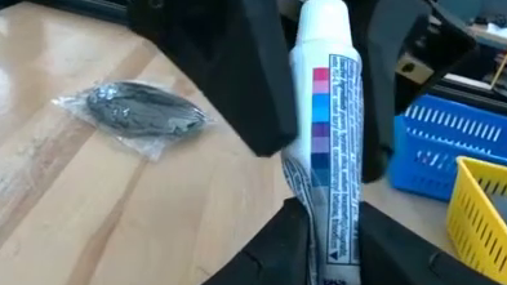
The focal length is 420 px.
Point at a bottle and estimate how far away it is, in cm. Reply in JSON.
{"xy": [323, 156], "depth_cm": 10.0}
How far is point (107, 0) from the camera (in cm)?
57.5
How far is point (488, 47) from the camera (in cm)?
212.7
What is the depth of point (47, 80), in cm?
39.2
